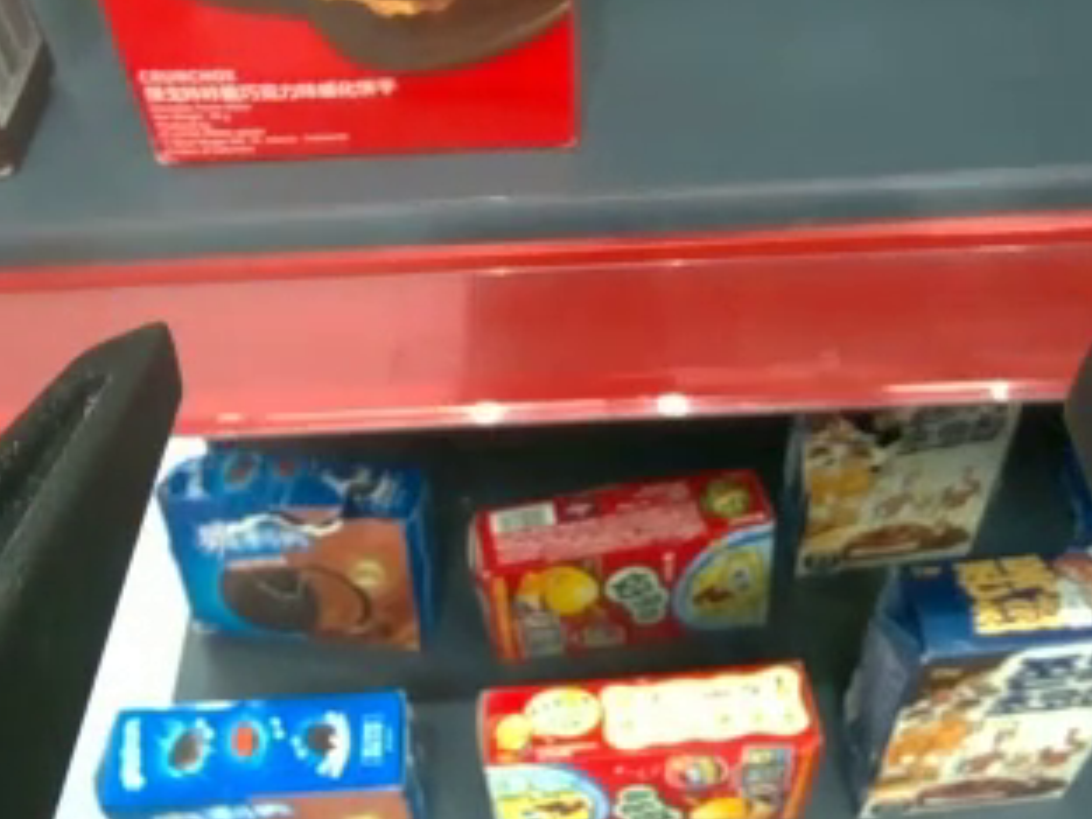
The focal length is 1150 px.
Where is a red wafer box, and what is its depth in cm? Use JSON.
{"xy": [621, 565], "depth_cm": 55.9}
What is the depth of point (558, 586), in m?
0.565
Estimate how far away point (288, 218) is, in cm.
23.8
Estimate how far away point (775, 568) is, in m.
0.620
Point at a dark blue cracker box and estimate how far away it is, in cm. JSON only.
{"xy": [257, 789], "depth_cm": 47.8}
